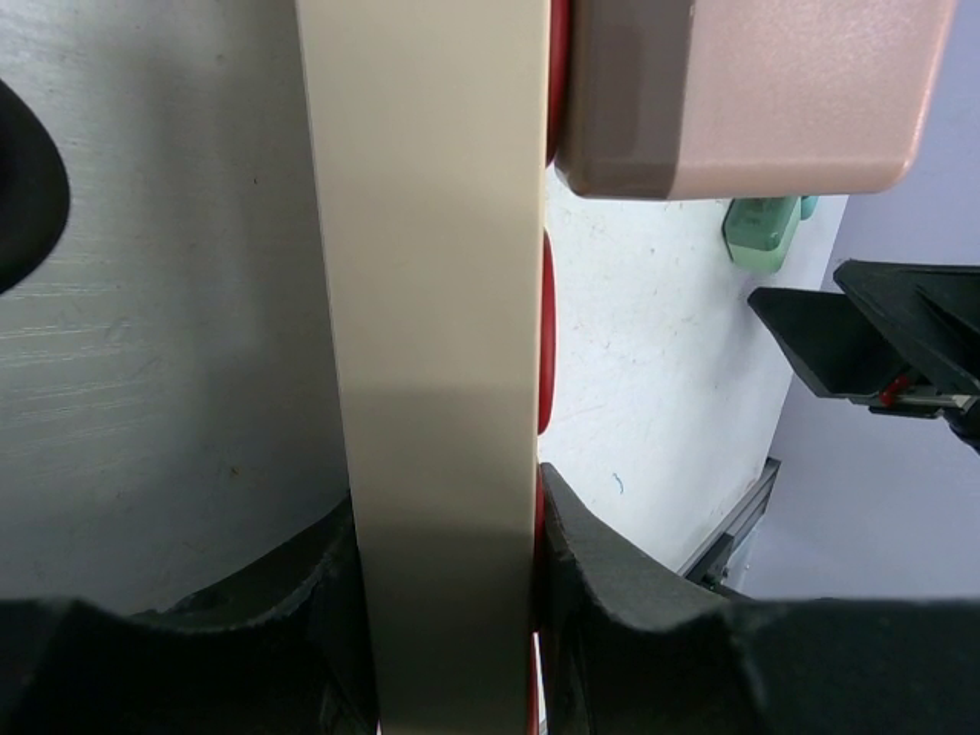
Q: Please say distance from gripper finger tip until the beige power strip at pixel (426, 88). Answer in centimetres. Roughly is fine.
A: 10cm.
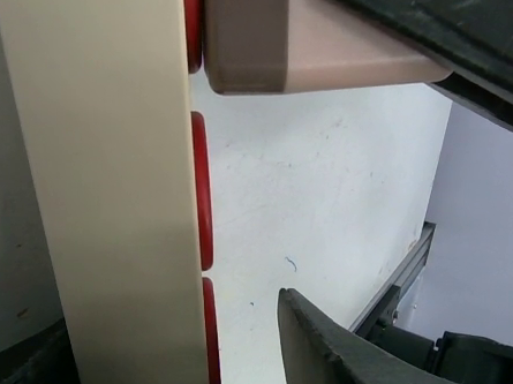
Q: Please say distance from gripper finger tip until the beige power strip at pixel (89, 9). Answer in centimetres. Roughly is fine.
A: 10cm.
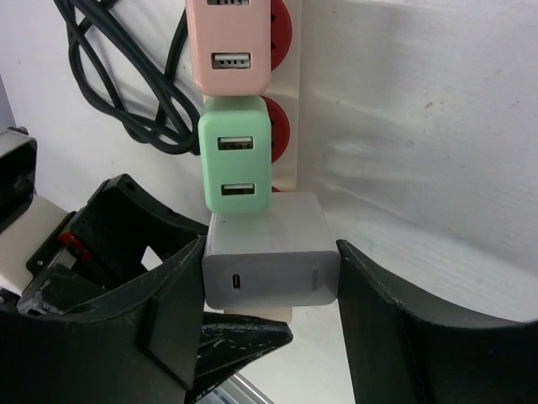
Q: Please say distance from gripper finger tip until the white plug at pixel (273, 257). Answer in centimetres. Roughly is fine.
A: 3cm.
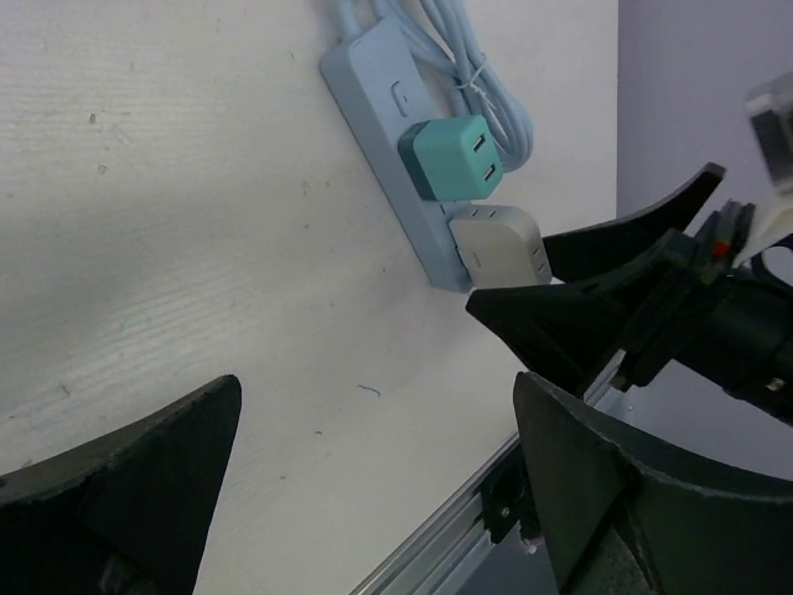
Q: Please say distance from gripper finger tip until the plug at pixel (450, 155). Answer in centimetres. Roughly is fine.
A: 14cm.
